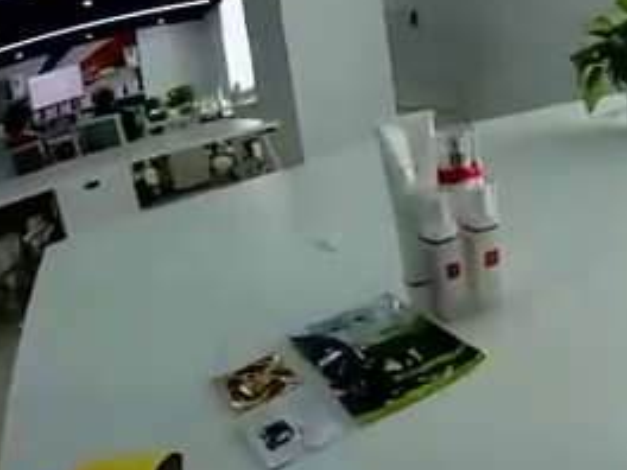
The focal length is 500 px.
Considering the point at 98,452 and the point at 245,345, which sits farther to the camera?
the point at 245,345

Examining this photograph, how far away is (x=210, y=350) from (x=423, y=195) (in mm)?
249

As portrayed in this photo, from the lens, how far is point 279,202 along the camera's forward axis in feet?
3.092

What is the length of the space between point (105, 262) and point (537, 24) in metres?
2.851

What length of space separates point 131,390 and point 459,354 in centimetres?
29.3

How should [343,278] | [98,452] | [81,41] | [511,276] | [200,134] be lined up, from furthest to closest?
[81,41]
[200,134]
[343,278]
[511,276]
[98,452]

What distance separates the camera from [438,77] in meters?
3.532

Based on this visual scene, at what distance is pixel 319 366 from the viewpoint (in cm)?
40.9

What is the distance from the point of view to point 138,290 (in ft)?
2.151

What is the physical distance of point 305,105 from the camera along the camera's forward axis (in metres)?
2.883

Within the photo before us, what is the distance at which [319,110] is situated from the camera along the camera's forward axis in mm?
2924

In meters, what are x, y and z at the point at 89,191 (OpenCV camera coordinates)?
(-1.077, -0.199, 2.218)

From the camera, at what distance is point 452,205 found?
0.424 meters

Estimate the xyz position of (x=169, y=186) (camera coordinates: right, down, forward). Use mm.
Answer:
(-1436, -469, 4832)

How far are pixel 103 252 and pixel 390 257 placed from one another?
551mm

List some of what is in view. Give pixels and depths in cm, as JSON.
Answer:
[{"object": "red cap", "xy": [459, 174], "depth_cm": 43.4}, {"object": "gold sachet", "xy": [250, 385], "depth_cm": 40.6}, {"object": "green packet", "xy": [383, 357], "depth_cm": 39.8}, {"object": "white tube", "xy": [404, 195], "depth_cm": 42.4}, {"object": "small sachet", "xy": [276, 440], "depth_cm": 33.5}]

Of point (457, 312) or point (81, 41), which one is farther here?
point (81, 41)

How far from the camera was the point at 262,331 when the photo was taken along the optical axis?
0.493 m
